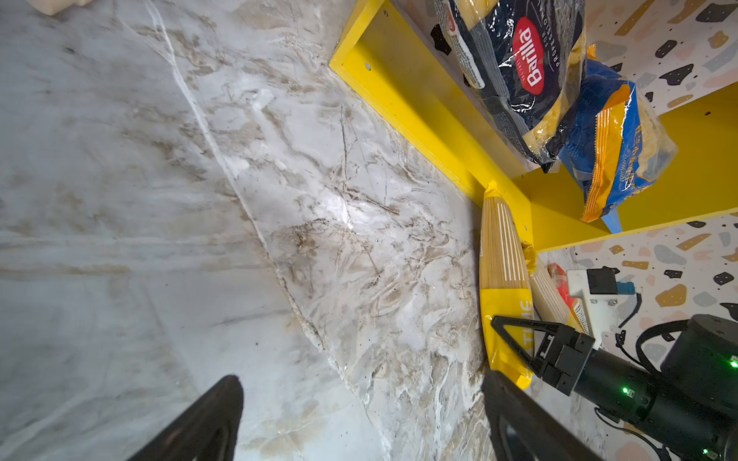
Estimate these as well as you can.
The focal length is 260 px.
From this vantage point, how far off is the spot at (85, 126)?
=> Approximately 165 mm.
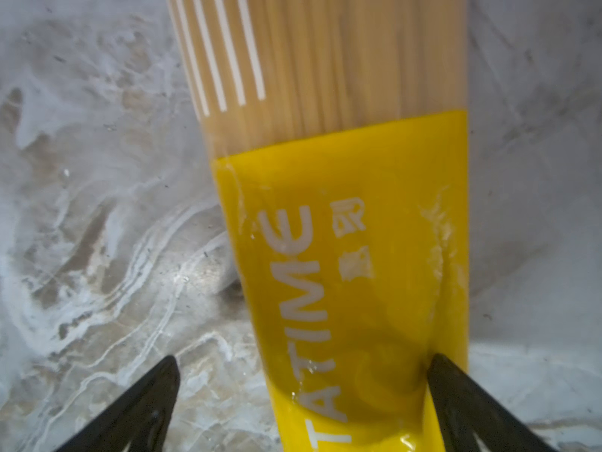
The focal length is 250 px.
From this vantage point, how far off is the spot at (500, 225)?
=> Approximately 96 mm.
